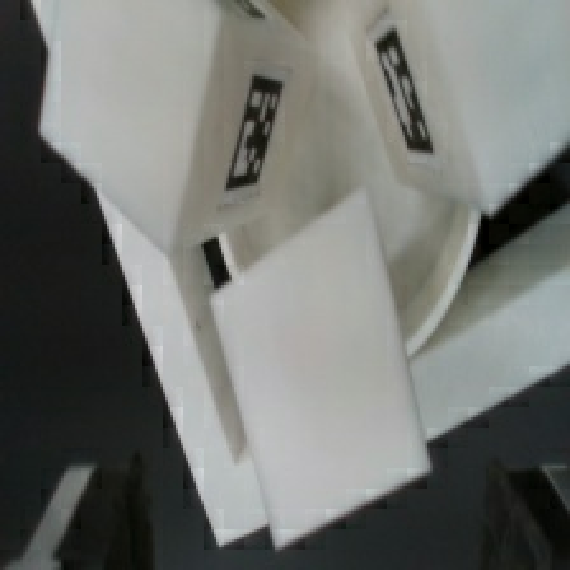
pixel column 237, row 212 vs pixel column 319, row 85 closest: pixel column 237, row 212
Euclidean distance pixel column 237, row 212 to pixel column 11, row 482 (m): 0.205
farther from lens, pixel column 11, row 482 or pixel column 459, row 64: pixel column 11, row 482
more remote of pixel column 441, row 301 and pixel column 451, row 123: pixel column 441, row 301
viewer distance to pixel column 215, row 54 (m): 0.087
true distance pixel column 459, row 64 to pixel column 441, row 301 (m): 0.078
